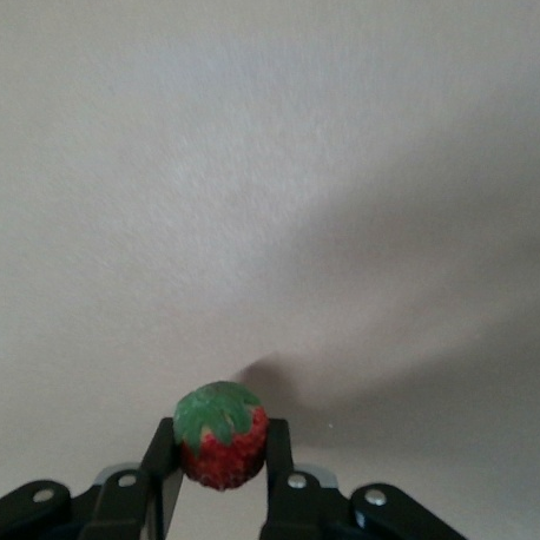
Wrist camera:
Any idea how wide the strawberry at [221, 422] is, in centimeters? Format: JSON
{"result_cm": 2.7}
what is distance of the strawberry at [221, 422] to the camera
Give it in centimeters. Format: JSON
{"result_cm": 13.7}
